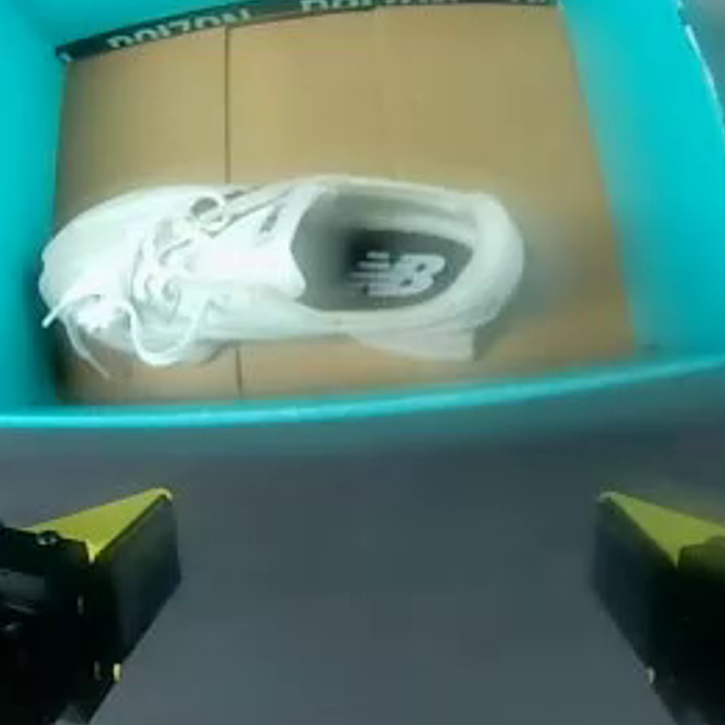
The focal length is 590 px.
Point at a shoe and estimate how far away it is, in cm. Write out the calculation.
Location: (168, 276)
Edge pixels: (278, 185), (282, 338)
Span in pixels = sqrt((282 - 278)^2 + (338 - 185)^2) = 153 px
Real span: about 7.1 cm
Depth = focal length * real span / span in pixels = 590 * 7.1 / 153 = 27.4 cm
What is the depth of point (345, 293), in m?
0.28
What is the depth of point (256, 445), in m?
0.36
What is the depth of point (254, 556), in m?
0.35
